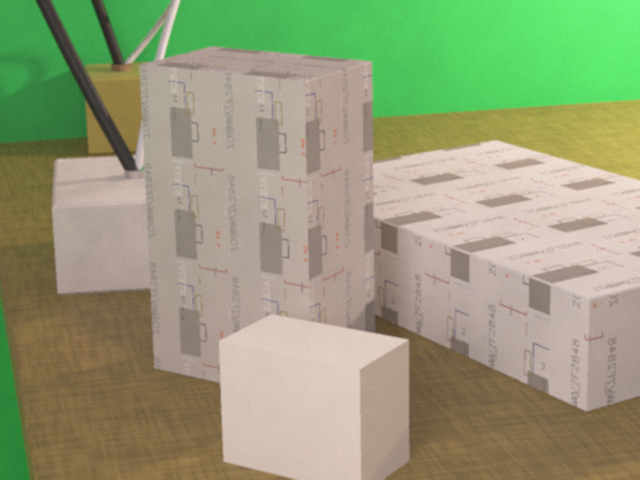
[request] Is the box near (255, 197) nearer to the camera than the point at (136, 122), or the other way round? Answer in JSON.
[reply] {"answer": "box near (255, 197)"}
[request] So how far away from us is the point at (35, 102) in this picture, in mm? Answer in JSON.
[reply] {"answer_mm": 1386}
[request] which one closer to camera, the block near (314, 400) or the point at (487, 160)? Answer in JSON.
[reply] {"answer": "block near (314, 400)"}
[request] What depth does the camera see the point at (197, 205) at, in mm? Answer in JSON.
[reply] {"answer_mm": 821}
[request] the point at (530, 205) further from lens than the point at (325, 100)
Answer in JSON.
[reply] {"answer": true}
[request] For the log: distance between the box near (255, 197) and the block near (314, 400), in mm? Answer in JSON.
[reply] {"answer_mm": 128}
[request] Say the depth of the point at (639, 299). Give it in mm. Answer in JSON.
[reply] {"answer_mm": 798}
